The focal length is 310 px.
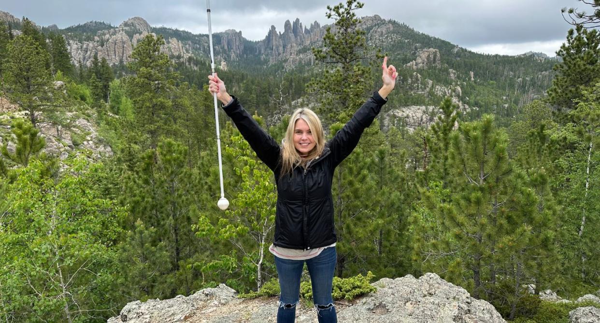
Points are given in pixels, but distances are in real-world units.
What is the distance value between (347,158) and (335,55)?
755 cm

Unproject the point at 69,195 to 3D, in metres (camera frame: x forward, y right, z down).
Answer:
(6.91, -5.21, 0.77)

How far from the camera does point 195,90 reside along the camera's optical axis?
3734 cm

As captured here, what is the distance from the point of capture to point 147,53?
18672 mm

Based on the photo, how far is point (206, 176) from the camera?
9.80 meters

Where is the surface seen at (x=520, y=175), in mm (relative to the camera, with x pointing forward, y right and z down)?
(5449, 3927, 258)

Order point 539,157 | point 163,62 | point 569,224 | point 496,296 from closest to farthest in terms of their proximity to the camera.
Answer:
1. point 496,296
2. point 569,224
3. point 539,157
4. point 163,62

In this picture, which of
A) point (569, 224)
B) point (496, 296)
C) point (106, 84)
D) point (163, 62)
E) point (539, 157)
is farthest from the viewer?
point (106, 84)

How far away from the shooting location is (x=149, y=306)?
489 centimetres

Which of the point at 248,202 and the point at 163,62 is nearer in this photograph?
the point at 248,202

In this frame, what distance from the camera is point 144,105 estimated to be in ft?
60.8

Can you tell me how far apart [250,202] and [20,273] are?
475 cm

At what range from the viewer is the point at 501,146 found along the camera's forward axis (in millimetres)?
5199

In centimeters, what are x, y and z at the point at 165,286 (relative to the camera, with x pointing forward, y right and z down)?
(768, -336, 314)

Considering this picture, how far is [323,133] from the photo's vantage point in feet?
7.52

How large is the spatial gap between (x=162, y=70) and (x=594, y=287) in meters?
22.8

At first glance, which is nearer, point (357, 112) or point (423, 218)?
point (357, 112)

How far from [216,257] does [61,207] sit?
3.64 metres

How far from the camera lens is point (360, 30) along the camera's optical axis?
13.2m

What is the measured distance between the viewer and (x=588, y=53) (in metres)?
15.3

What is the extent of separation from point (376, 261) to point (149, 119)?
16.6 m

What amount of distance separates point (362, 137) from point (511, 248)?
8.38 metres

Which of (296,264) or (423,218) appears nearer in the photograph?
(296,264)
